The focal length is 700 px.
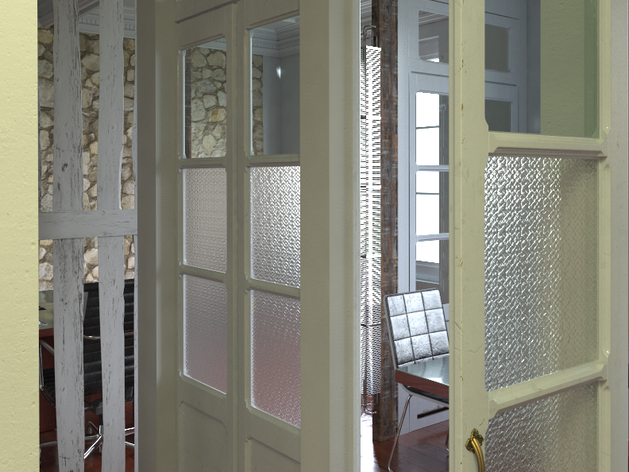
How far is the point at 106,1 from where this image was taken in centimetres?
309

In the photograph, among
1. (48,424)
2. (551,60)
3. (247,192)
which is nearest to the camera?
(551,60)

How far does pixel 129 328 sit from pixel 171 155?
121 centimetres

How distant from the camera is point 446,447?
4026mm

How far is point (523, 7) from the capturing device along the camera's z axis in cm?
119

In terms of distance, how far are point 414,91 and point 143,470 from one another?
2.56m

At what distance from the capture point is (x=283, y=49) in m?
2.28

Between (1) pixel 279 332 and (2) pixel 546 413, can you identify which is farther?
(1) pixel 279 332

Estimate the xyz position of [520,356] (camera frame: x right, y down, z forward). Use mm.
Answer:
(356, 207, 1236)

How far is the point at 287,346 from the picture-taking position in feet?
7.68

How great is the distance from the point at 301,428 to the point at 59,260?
1475 mm

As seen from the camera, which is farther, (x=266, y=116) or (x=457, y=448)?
(x=266, y=116)

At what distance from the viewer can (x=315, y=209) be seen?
203cm

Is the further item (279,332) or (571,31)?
(279,332)

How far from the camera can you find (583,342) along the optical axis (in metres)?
1.36

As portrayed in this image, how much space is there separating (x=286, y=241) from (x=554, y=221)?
1166mm

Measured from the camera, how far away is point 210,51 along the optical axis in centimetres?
264

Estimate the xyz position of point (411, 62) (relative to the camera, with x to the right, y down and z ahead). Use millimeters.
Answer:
(587, -1046, 4179)

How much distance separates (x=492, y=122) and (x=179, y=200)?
75.5 inches

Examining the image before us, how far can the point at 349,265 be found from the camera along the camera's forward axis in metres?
2.04

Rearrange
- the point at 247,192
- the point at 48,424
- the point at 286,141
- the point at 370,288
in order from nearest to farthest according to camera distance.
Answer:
the point at 286,141 → the point at 247,192 → the point at 370,288 → the point at 48,424

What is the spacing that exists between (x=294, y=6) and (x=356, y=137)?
1.68 ft

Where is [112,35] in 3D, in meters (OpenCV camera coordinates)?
(-0.91, -0.91, 3.12)
